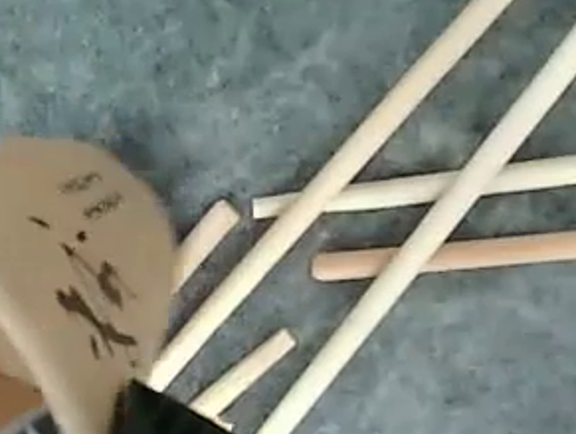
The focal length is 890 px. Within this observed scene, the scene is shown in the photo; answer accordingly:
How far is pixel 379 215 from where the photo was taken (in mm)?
183

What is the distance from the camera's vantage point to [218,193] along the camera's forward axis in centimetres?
18.2

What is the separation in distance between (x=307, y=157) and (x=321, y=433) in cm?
6.1

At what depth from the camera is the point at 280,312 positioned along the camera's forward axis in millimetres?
187

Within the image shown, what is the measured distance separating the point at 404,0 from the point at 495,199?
0.139 ft

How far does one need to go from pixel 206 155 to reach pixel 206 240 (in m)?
0.017

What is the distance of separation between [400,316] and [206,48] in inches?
2.65

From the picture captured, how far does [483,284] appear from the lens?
7.39 inches

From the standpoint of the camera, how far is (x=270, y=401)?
192mm

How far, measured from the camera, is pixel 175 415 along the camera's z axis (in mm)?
121

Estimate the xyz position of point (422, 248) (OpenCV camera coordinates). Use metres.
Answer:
(0.026, 0.006, 0.180)

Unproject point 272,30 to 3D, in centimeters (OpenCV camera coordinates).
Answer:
(-0.3, -3.5, 17.5)

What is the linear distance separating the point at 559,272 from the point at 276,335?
5.9 centimetres

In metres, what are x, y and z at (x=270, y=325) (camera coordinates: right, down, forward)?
(-0.004, 0.023, 0.188)

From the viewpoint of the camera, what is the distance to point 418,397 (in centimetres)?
19.3

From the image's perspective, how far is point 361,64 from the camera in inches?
6.97

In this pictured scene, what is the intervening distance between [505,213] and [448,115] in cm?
2.3

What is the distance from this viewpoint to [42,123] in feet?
0.579
